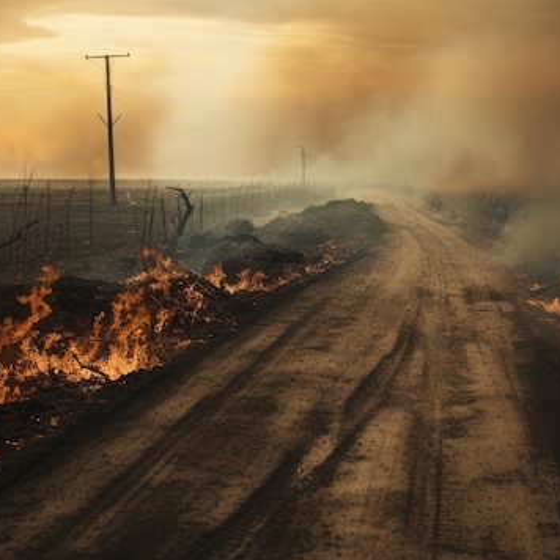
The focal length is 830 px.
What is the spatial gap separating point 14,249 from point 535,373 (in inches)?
1077

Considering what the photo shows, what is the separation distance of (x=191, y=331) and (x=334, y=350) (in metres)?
3.24

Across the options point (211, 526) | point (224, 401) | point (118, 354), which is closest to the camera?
point (211, 526)

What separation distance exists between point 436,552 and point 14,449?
5.25 m

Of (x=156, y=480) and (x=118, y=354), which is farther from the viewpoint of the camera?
(x=118, y=354)

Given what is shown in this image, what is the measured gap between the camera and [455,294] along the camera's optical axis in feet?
73.1

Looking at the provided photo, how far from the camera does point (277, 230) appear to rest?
4268 cm

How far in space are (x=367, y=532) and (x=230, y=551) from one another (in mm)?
1314

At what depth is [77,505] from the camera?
8.37 metres

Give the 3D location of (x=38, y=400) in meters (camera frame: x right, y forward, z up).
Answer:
(-3.37, 11.64, -1.68)

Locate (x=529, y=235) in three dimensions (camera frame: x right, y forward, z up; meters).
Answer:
(12.94, 43.30, 2.32)

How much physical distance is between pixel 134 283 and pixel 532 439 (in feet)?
47.1

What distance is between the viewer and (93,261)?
32509mm

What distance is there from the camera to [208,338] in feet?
54.2

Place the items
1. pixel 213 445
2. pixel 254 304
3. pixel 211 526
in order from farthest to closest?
pixel 254 304, pixel 213 445, pixel 211 526

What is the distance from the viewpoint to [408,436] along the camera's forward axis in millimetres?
10575

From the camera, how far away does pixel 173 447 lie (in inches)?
399

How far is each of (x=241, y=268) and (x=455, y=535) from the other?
17.9 metres

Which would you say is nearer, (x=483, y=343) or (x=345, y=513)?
(x=345, y=513)

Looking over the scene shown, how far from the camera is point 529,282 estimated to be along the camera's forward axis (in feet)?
84.4

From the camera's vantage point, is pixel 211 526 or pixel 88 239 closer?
pixel 211 526

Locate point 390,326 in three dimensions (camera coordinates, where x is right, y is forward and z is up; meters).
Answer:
(2.36, 17.77, -0.99)

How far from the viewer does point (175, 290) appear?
1917cm
